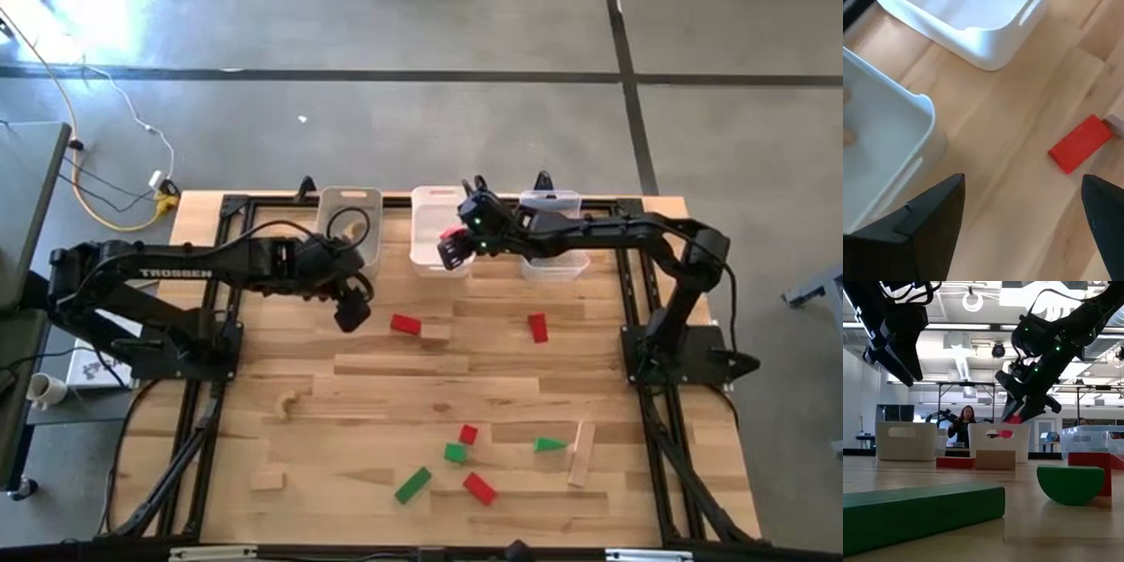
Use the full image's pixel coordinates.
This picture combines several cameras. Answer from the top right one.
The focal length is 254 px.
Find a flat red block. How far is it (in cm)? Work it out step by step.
Location: (1080, 144)
Edge pixels: (1057, 164), (1105, 121)
Span in pixels = sqrt((1105 - 1057)**2 + (164 - 121)**2) = 64 px
Actual span ~ 6.7 cm
Distance from the camera = focal length * actual span / span in pixels = 254 * 6.7 / 64 = 26.6 cm
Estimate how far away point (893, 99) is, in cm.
27.4
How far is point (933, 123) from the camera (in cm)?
18.5
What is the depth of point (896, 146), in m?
0.26
